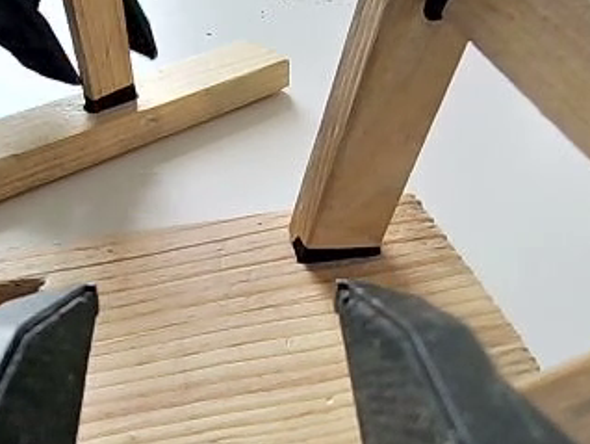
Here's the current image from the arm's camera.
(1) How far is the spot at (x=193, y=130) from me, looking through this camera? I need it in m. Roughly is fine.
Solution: 0.30 m
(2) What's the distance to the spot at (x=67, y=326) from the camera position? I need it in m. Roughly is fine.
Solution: 0.08 m
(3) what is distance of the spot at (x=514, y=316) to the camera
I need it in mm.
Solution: 248 mm
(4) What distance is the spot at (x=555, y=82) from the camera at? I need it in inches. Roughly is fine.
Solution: 5 in
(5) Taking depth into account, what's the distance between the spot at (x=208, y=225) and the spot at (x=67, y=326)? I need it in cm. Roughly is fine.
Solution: 14 cm
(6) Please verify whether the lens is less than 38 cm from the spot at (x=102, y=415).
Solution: Yep
